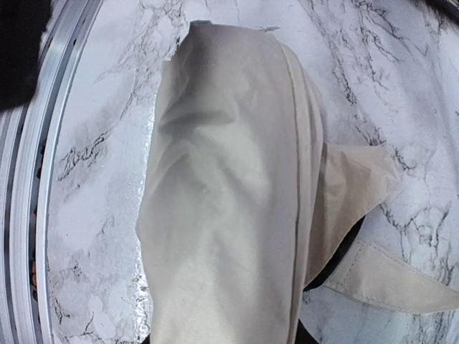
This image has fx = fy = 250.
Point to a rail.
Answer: 29,179
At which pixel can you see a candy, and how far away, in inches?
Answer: Not in frame.
